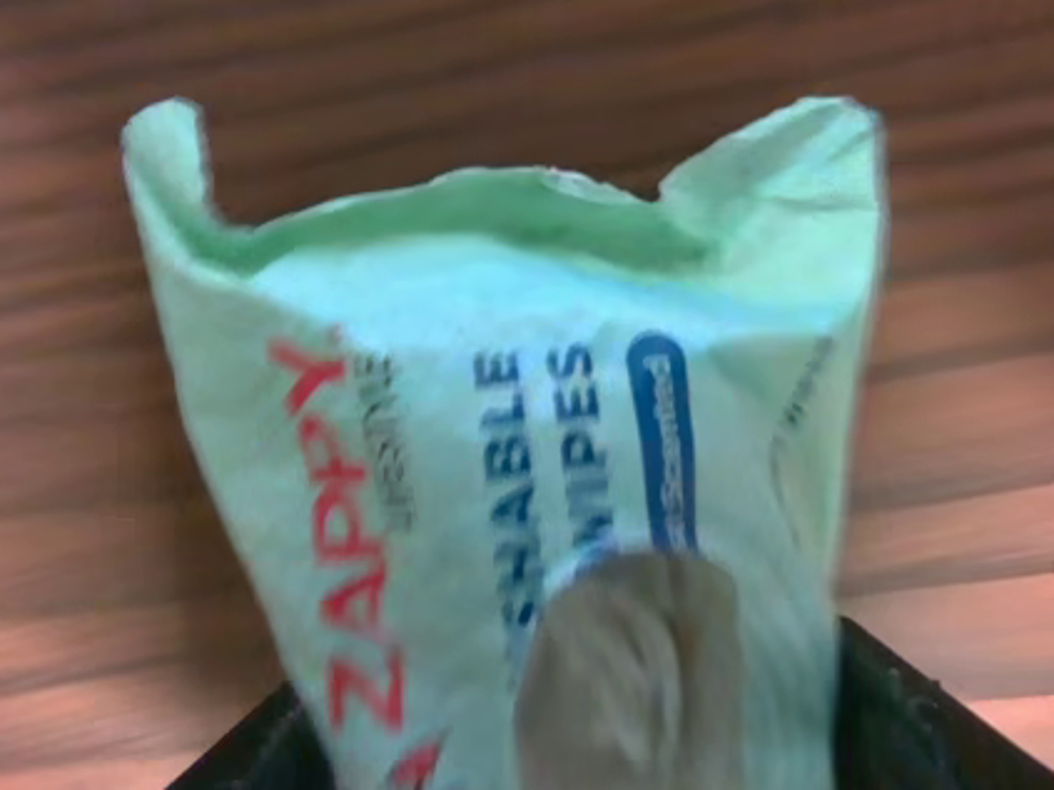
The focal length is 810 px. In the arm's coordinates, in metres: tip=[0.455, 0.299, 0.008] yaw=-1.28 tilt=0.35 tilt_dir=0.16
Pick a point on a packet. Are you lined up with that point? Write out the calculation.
Packet: pixel (514, 365)
Spot straight below the gripper: (564, 703)
Gap right in the image ~ -0.006 m
Gap up in the image ~ 0.040 m
Image right, in the arm's axes = (cos(yaw), sin(yaw)) = (cos(-1.28), sin(-1.28)) = (0.287, -0.958)
Image up, in the arm's axes = (-sin(yaw), cos(yaw)) = (0.958, 0.287)
Move = gap right * image right + gap up * image up = -0.006 * (0.287, -0.958) + 0.040 * (0.958, 0.287) = (0.037, 0.017) m
Target = tip + move = (0.455, 0.299) + (0.037, 0.017) = (0.492, 0.316) m
Length of the move = sqrt(0.037**2 + 0.017**2) = 0.041 m
Lined up (within 0.02 m)? 0.041 >= 0.02, so no
